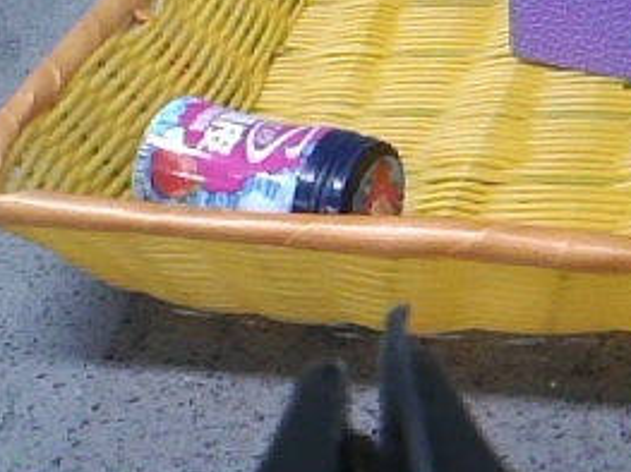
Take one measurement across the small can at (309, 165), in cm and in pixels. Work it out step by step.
Actual size ≈ 8.4 cm
Edge pixels: (142, 145), (401, 177)
Size in the image = √((401 - 142)² + (177 - 145)²) = 261 px
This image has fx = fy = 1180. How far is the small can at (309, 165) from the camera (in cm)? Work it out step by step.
Depth = focal length × actual size / size in the image = 1180 × 8.4 / 261 = 38.0 cm
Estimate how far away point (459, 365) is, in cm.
35.8
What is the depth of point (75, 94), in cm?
40.8
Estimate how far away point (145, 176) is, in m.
0.375
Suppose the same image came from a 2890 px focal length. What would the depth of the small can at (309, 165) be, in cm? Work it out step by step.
Depth = focal length × actual size / size in the image = 2890 × 8.4 / 261 = 93.0 cm
